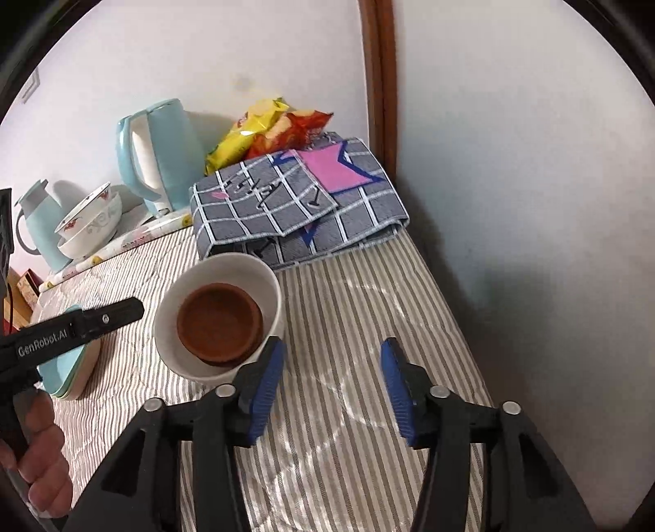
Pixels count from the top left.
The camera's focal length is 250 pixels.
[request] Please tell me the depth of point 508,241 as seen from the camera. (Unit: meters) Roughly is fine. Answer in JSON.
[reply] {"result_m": 0.26}
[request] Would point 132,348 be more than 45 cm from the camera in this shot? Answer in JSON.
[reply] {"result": false}
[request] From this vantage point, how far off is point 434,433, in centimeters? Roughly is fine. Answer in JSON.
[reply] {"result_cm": 6}
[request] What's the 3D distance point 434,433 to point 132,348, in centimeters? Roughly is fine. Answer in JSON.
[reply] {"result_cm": 33}
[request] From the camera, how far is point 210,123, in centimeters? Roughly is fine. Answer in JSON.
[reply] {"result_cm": 41}
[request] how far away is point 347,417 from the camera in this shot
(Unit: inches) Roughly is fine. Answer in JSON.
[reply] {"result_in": 7}
